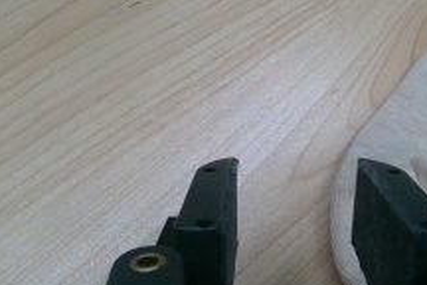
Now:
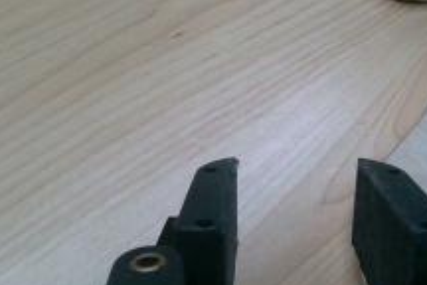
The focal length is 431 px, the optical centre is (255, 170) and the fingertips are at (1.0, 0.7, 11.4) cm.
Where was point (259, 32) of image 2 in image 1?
out of view
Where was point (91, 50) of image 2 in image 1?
[40, 24]
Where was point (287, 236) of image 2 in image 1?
[253, 216]
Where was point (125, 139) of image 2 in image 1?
[77, 119]
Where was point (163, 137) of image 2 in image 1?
[118, 115]
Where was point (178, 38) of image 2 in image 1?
[135, 8]
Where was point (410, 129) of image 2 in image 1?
[387, 96]
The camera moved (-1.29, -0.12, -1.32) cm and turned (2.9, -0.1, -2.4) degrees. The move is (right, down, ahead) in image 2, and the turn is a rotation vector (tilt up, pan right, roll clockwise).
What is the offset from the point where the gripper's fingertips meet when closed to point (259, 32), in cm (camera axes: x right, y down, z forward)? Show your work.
Match in image 1: out of view, so can't triangulate
Estimated depth ~ 21.0 cm
Right of the camera = (x - centre x) * depth / focal length = (259 - 255) * 21.0 / 431 = 0.2 cm
Down from the camera = (y - centre y) * depth / focal length = (32 - 170) * 21.0 / 431 = -6.7 cm
Offset = (right, down, depth) - fingertips = (0.2, -6.7, 21.0) - (1.0, 0.7, 11.4) = (-0.8, -7.4, 9.6) cm
Is that point where the fingertips would close? no
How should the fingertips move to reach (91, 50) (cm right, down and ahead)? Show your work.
Match in image 1: (40, 24)
Lens distortion: small
Without the rotation = (40, 24) rotated by (-2.9, 0.1, 2.4) degrees = (50, 39)
Shift in x = 50 - 91 = -41 px
Pixels from centre = 50 - 255 = -205 px
Depth = (focal length * move right - pixels from centre * move ahead) / shift = (431 * (-1.29) - (-205) * (-1.32)) / (-41) = (-555.99 - 270.6) / (-41) = -826.59 / (-41) = 20.2 cm
Right of the camera = (x - centre x) * depth / focal length = (91 - 255) * 20.2 / 431 = -7.7 cm
Down from the camera = (y - centre y) * depth / focal length = (50 - 170) * 20.2 / 431 = -5.6 cm
Offset = (right, down, depth) - fingertips = (-7.7, -5.6, 20.2) - (1.0, 0.7, 11.4) = (-8.7, -6.3, 8.8) cm
Is that point where the fingertips would close? no
